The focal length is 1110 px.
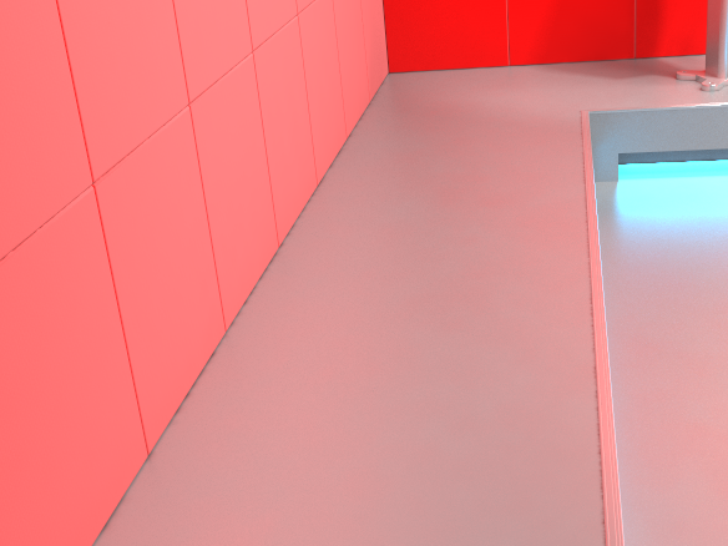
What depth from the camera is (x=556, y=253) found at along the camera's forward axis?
8.62 ft

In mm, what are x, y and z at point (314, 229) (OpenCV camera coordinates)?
(-131, -113, 2942)

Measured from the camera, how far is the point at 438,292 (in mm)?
2480

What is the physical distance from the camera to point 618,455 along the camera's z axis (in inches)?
88.5

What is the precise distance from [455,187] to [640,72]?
56.3 inches

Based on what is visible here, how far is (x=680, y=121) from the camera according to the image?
3.75 metres

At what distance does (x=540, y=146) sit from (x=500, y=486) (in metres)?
1.90

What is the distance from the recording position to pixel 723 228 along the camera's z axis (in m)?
3.36

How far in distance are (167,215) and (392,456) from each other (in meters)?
0.62

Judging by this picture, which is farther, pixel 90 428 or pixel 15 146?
pixel 90 428

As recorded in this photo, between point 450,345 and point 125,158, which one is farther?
point 450,345

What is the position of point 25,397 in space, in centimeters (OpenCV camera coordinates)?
(-46, 17, 150)

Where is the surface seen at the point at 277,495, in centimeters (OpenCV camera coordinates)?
(-14, 36, 178)

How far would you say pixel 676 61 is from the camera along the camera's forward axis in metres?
4.36

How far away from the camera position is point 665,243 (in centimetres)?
329

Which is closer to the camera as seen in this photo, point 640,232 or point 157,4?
point 157,4

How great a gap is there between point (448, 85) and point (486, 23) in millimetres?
360

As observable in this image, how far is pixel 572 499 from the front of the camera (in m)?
1.69

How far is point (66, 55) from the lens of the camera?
1.66 meters

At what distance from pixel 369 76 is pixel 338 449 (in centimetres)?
253

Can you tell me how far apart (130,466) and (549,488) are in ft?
2.28

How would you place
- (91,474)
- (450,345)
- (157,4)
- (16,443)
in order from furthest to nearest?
(450,345) > (157,4) > (91,474) > (16,443)

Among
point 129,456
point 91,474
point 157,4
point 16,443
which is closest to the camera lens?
point 16,443
